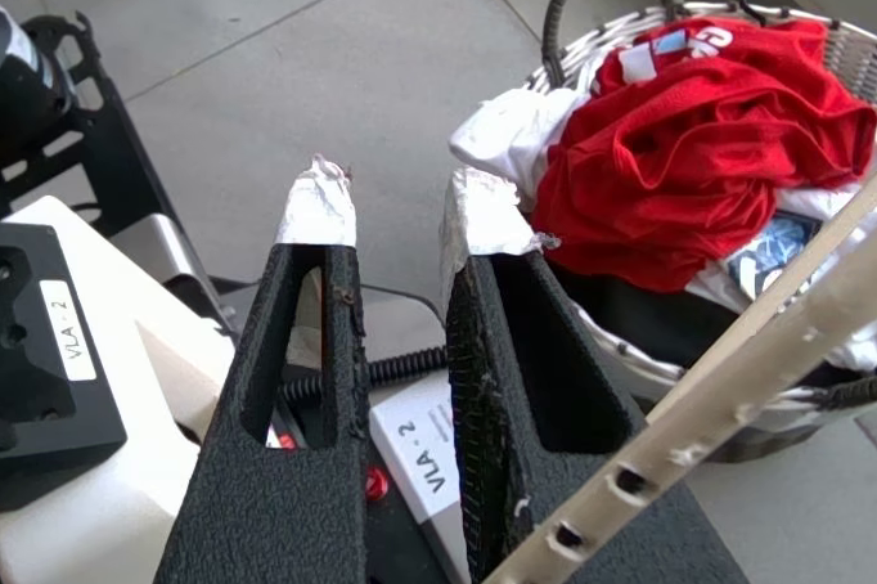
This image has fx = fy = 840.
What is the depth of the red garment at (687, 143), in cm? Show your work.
True size: about 15.7 cm
Opposite edges: (630, 51), (748, 240)
Size in pixels = sqrt((748 - 630)^2 + (240 - 51)^2) = 223 px
Depth = focal length * true size / size in pixels = 840 * 15.7 / 223 = 59.1 cm
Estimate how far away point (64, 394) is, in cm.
28.0
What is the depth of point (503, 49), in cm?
114.5
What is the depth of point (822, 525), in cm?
82.4
